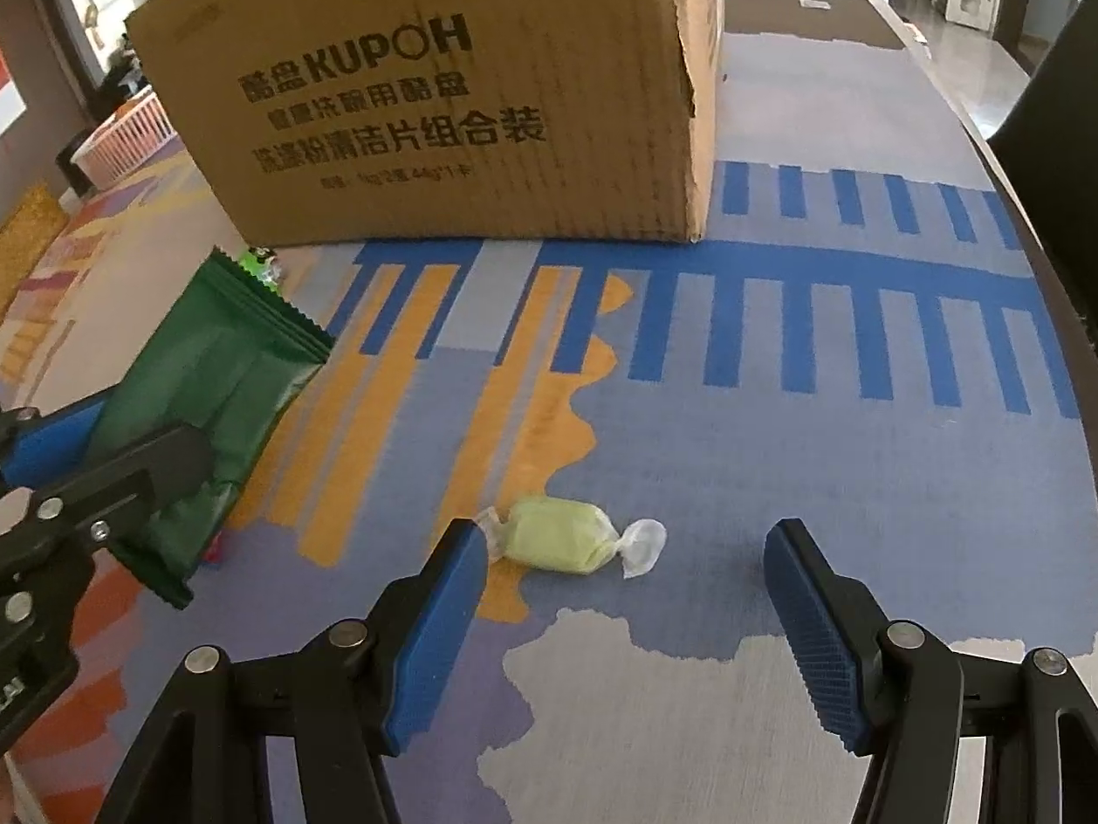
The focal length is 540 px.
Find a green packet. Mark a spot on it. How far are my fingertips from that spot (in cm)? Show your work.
Where the fingertips would meet: at (630, 530), depth ≈ 12.9 cm
Green packet: at (562, 535), depth ≈ 12.3 cm
Ahead = object depth - fingertip depth = 12.3 - 12.9 = -0.6 cm
Right of the fingertips ≈ -1.6 cm
Down from the fingertips ≈ 0.0 cm
Total distance = √(ahead² + right² + down²) = √((-0.6)² + (-1.6)² + 0.0²) = 1.7 cm
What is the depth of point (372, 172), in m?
0.176
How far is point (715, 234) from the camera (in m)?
0.191
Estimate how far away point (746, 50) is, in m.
0.296
